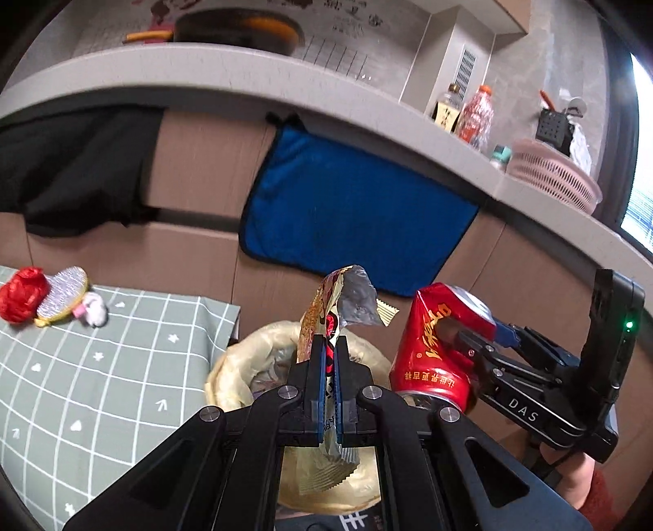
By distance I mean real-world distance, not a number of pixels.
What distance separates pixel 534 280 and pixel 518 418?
1.099ft

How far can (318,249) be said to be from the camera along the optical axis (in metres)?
0.36

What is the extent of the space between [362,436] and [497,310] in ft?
1.40

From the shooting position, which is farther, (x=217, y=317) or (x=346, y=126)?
(x=217, y=317)

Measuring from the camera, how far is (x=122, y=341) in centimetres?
23.0

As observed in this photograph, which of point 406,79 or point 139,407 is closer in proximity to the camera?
point 139,407

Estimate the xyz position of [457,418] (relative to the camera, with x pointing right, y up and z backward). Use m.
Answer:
(0.041, -0.044, -0.062)

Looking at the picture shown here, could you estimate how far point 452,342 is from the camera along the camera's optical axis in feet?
0.46

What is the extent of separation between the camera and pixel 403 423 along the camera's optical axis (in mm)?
63

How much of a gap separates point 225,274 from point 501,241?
1.552 feet

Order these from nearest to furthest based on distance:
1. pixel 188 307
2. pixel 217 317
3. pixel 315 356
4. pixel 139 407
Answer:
pixel 315 356 < pixel 139 407 < pixel 188 307 < pixel 217 317

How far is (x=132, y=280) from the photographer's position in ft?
0.99

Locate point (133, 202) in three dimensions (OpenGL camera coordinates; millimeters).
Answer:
(-236, 89, -229)

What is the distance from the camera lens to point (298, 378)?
9.2 cm

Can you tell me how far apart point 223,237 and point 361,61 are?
811 mm

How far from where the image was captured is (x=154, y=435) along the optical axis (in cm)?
16.2

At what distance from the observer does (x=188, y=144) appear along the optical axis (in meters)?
0.24
